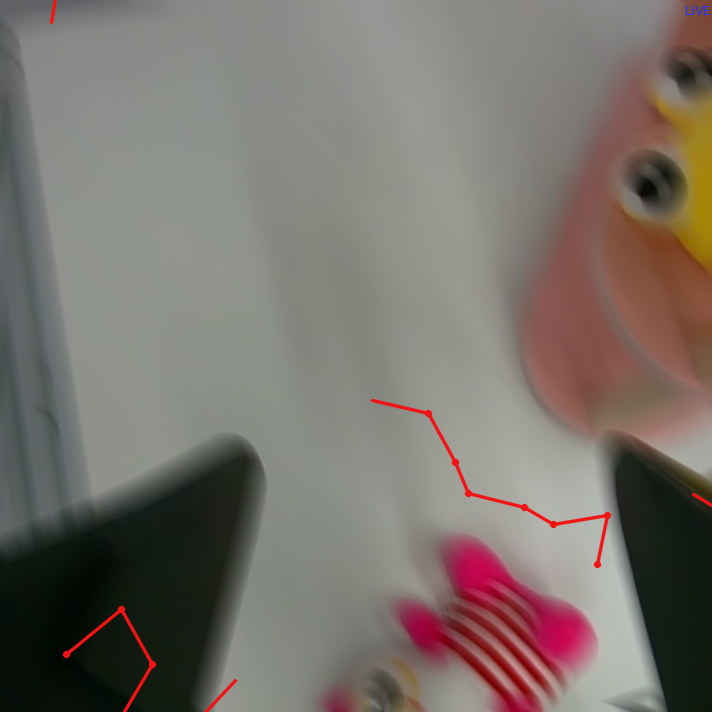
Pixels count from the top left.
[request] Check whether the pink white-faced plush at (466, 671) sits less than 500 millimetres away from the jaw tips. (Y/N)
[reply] Y
